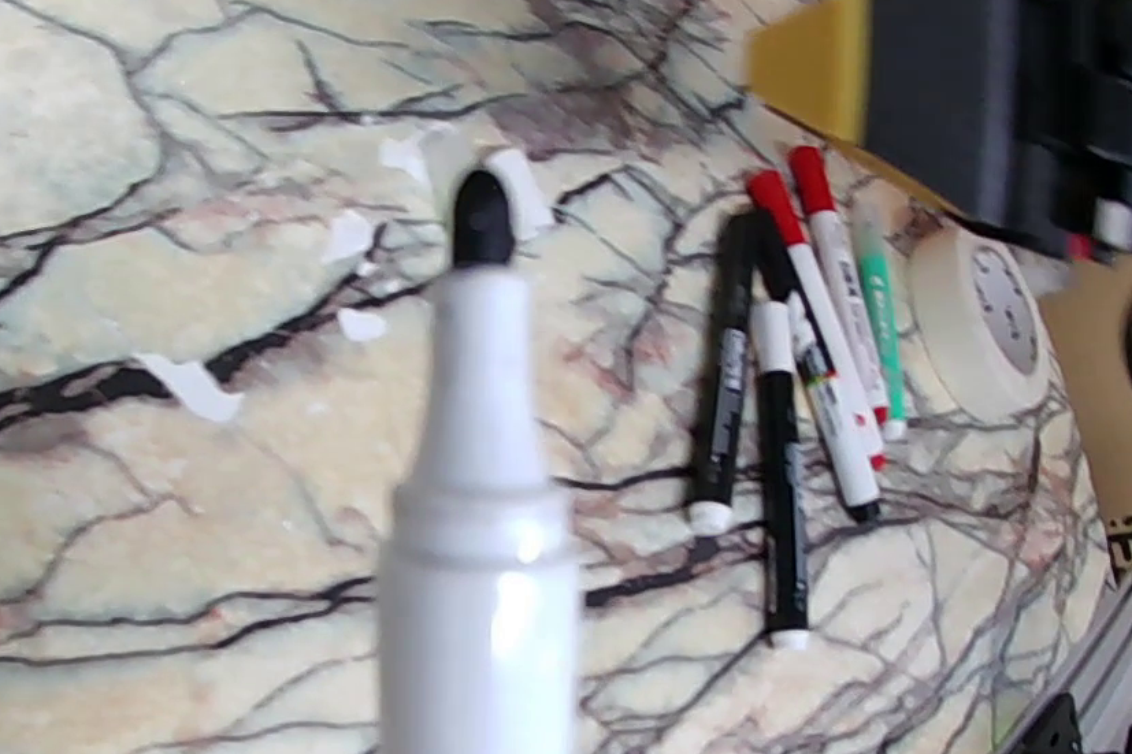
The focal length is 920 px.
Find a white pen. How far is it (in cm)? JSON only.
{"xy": [475, 578], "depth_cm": 5.8}
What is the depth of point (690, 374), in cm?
34.3
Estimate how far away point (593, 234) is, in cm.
33.5
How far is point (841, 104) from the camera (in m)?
0.17
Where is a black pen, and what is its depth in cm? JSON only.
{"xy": [726, 387], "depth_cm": 33.6}
